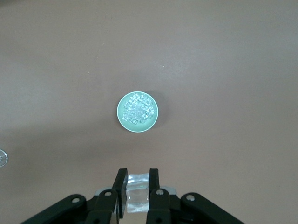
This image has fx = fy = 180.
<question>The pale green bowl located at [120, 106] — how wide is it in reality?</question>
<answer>About 13.8 centimetres.</answer>
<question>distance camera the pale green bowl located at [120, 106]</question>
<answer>About 59.5 centimetres.</answer>
